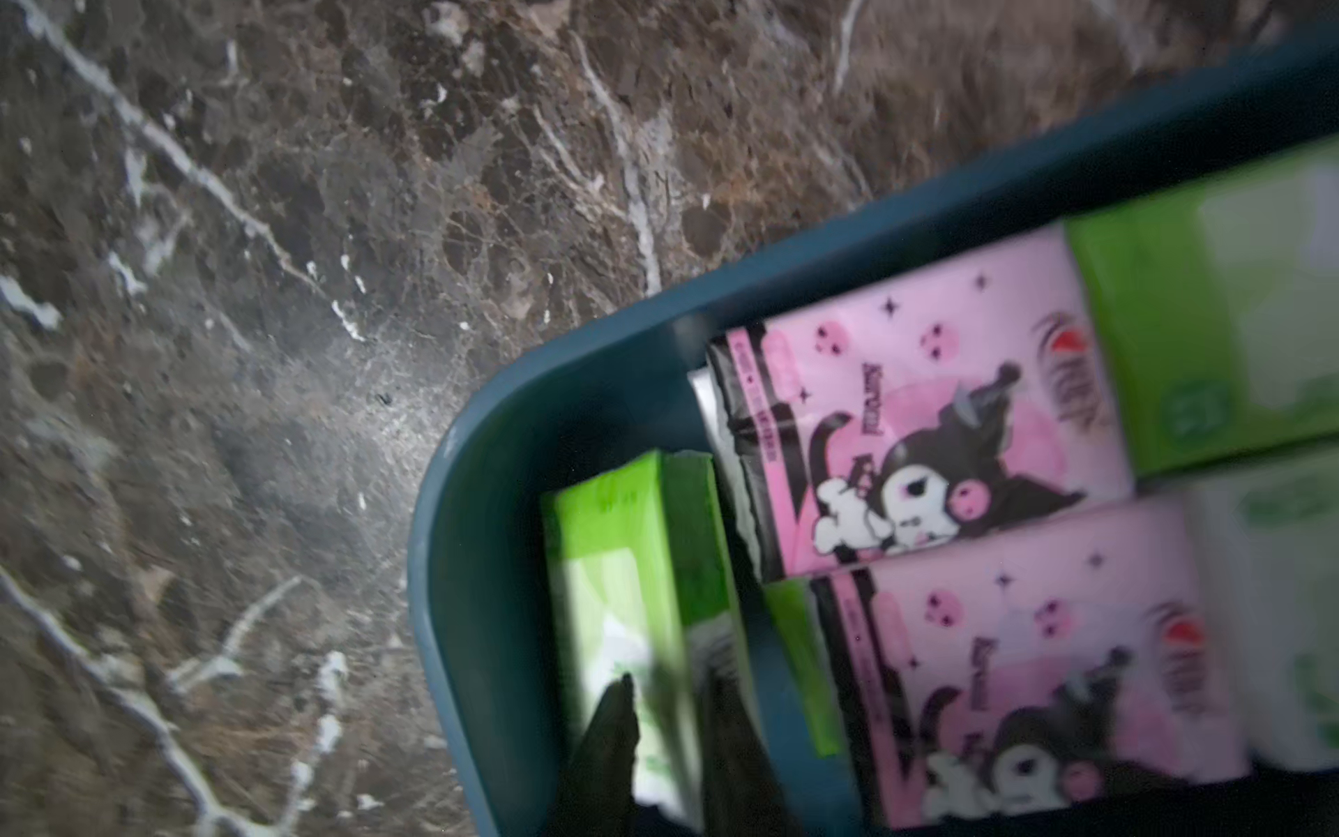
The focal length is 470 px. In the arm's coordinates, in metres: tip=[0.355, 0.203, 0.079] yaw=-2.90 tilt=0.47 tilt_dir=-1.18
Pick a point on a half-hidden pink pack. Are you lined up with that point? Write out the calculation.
Half-hidden pink pack: pixel (918, 405)
Going straight down, the gripper lands at: (665, 697)
Offset right in the image ≈ 0.050 m
Offset up in the image ≈ 0.055 m
Image right, in the arm's axes = (cos(yaw), sin(yaw)) = (cos(-2.90), sin(-2.90)) = (-0.971, -0.239)
Image up, in the arm's axes = (-sin(yaw), cos(yaw)) = (0.239, -0.971)
Move = offset right × image right + offset up × image up = 0.050 × (-0.971, -0.239) + 0.055 × (0.239, -0.971) = (-0.035, -0.065) m
Goal = tip + move = (0.355, 0.203) + (-0.035, -0.065) = (0.320, 0.138) m
Length of the move = √((-0.035)² + (-0.065)²) = 0.074 m
Lined up (within 0.02 m)? 0.074 ≥ 0.02, so no
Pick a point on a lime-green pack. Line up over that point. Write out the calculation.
Lime-green pack: pixel (1211, 263)
Going straight down, the gripper lands at: (665, 697)
Offset right in the image ≈ 0.100 m
Offset up in the image ≈ 0.079 m
Image right, in the arm's axes = (cos(yaw), sin(yaw)) = (cos(-2.90), sin(-2.90)) = (-0.971, -0.239)
Image up, in the arm's axes = (-sin(yaw), cos(yaw)) = (0.239, -0.971)
Move = offset right × image right + offset up × image up = 0.100 × (-0.971, -0.239) + 0.079 × (0.239, -0.971) = (-0.078, -0.101) m
Goal = tip + move = (0.355, 0.203) + (-0.078, -0.101) = (0.277, 0.102) m
Length of the move = √((-0.078)² + (-0.101)²) = 0.128 m
Lined up before moving (within 0.02 m)? 0.128 ≥ 0.02, so no
